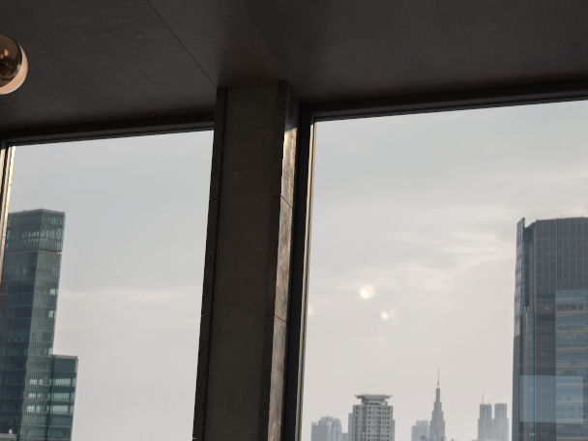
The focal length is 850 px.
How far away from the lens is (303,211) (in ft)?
14.7

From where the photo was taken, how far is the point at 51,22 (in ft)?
13.1

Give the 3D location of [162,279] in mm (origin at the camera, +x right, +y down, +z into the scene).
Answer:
(-712, 322, 4622)

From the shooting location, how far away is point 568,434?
12.5ft

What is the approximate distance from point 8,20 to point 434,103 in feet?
6.84

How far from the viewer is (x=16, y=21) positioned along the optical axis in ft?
13.1

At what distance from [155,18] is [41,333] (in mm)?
1895

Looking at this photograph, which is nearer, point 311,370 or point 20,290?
point 311,370

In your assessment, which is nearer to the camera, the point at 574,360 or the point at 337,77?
the point at 574,360

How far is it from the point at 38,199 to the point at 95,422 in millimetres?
1378

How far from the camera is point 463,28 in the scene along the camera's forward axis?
3902 mm

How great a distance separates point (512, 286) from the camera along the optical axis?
4.10 m

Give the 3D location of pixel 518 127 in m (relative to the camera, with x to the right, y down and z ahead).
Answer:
(1.10, -0.45, 4.33)

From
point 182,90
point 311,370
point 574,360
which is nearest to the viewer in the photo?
point 574,360

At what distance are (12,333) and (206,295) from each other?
135 centimetres

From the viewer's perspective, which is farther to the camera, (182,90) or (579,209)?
(182,90)

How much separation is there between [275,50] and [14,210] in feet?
6.31

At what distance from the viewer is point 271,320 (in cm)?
406

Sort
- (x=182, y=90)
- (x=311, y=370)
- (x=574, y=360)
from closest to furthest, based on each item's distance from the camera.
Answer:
1. (x=574, y=360)
2. (x=311, y=370)
3. (x=182, y=90)

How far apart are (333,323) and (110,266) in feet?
4.35

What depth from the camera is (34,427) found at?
4565 millimetres

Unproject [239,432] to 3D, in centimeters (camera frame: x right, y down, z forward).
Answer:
(-26, 100, 396)

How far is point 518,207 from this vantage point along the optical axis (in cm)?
421
